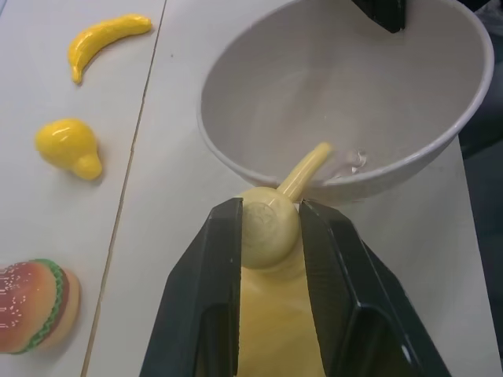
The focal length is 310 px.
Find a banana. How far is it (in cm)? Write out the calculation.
Position in the image: (105, 34)
Edges: (70, 65), (138, 14)
Apparent span = √((138 − 70)² + (65 − 14)²) = 85 px
True span ≈ 11.5 cm
Depth = focal length × true span ÷ apparent span = 310 × 11.5 ÷ 85 = 41.9 cm
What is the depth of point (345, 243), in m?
0.07
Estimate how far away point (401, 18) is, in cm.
15.9
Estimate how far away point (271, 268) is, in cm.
10.1
